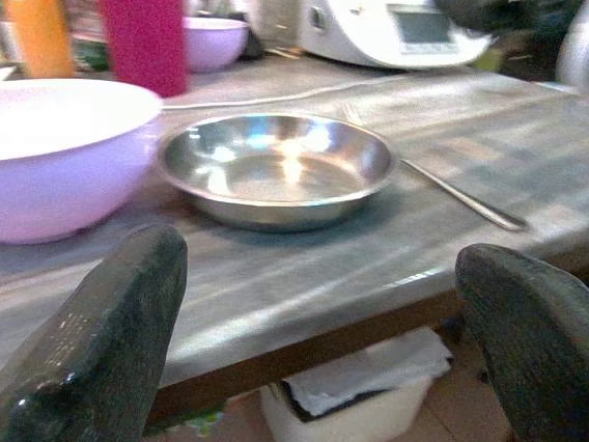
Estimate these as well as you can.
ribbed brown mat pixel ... no ribbed brown mat visible
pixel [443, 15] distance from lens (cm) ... 65.0
